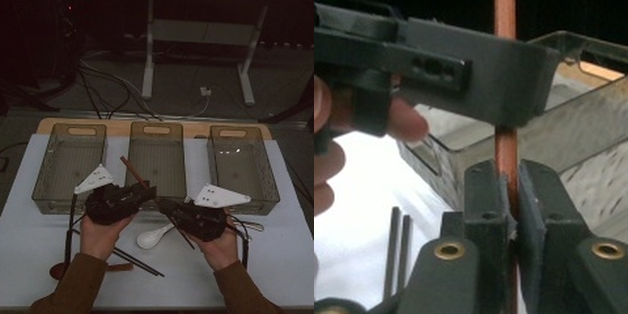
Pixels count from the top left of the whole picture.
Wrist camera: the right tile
depth check: the surface at (x=314, y=159) vs the surface at (x=530, y=106), which is farther
Tell me briefly.
=> The surface at (x=314, y=159) is the more distant one.
As seen in the photo, which lies farther from the camera: the surface at (x=318, y=118) or the surface at (x=444, y=125)? Tell me briefly.
=> Farther: the surface at (x=444, y=125)
distance camera the surface at (x=524, y=224)
Use cm. Round it. Tell me briefly.
=> Looks like 9 cm.
